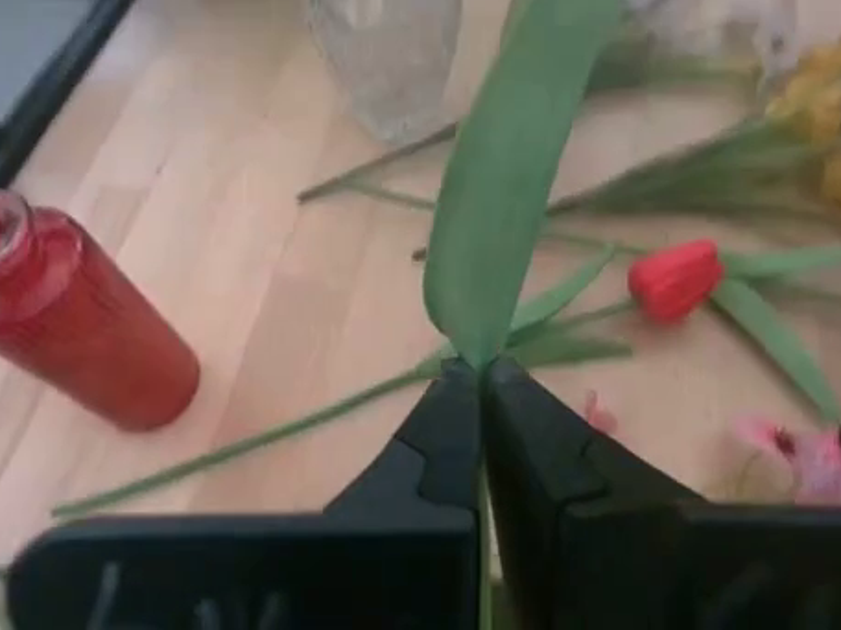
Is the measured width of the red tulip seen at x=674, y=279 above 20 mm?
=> Yes
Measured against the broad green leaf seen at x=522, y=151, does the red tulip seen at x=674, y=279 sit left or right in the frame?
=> Right
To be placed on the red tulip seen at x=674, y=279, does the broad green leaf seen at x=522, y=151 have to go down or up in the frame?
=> Down
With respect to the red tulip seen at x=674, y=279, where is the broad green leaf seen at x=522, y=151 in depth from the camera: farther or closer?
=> Closer
